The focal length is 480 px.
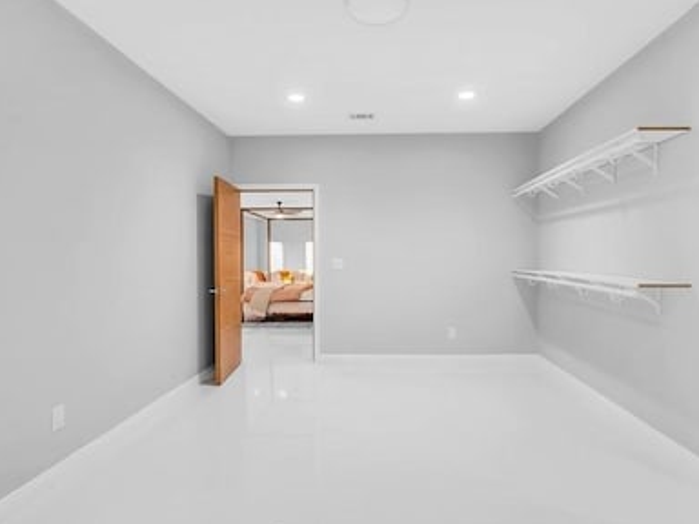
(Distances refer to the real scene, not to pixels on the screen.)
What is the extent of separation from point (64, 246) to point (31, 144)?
54 centimetres

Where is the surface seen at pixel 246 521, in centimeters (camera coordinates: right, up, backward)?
(-44, -112, -209)

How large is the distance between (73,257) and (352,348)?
313cm

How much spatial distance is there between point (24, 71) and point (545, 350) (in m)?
4.69

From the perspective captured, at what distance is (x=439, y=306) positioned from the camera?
203 inches

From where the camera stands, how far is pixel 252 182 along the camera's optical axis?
5.29 m

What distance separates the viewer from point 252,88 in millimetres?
3718

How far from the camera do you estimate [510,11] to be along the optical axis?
2.51 metres

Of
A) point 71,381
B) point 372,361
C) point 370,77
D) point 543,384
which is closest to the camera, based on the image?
point 71,381

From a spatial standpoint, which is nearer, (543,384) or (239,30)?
(239,30)

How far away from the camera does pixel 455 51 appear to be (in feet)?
9.87

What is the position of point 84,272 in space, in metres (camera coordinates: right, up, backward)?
(-1.48, -0.06, -2.79)

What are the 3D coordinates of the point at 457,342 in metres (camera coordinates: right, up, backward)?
(1.17, -0.87, -5.13)

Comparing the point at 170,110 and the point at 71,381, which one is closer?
the point at 71,381

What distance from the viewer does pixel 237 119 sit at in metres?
4.58

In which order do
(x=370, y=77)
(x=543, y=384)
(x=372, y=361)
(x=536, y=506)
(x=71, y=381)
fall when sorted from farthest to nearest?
(x=372, y=361), (x=543, y=384), (x=370, y=77), (x=71, y=381), (x=536, y=506)

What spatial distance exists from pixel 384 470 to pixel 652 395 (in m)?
1.75

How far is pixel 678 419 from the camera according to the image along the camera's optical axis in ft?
8.65

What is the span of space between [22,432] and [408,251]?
3.71 metres

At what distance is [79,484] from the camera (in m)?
2.47

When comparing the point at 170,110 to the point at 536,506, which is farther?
the point at 170,110

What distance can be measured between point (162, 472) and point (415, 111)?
338 cm

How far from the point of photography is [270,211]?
1072 centimetres
